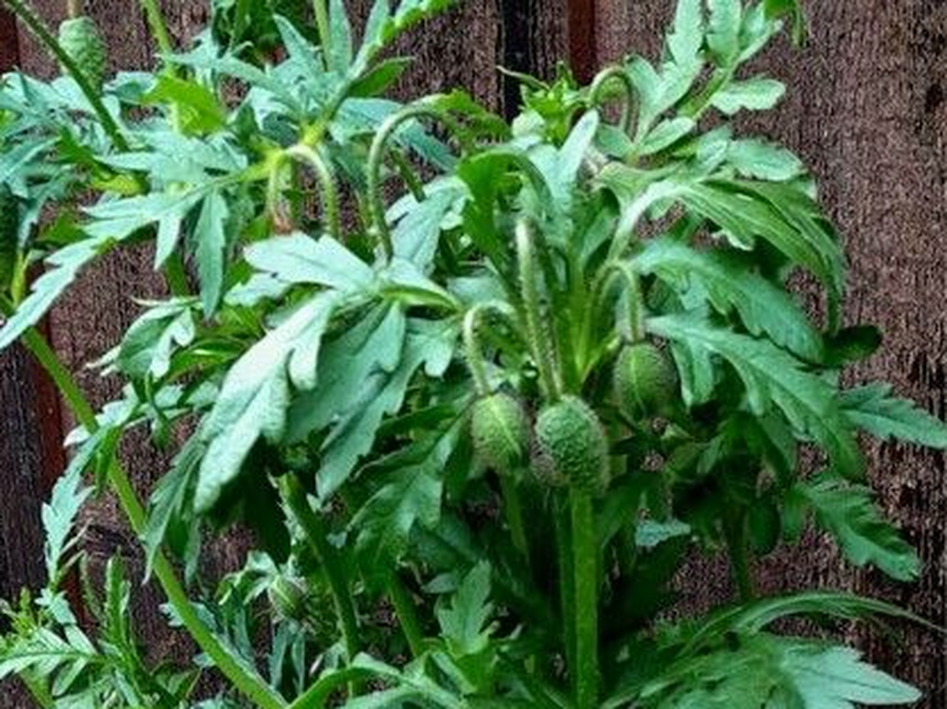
(1) The surface at (484, 662) and the serrated leaf at (775, 385): distance?
Solution: 8.6 centimeters
(2) How far away does the serrated leaf at (775, 385) sit from the point where this was shot?
Solution: 64.3 centimeters
(3) How far does the green stem at (114, 471) lie from the point of view of this shot?
Solution: 77.3 centimeters
(4) Farther one, the surface at (23, 135) or the surface at (1, 426)?
Solution: the surface at (1, 426)
(5) From the camera, how far is the surface at (552, 573)?
Solution: 71.8 centimeters
(6) What's the distance to the surface at (484, 662) from the camera position?
Solution: 67.8 centimeters
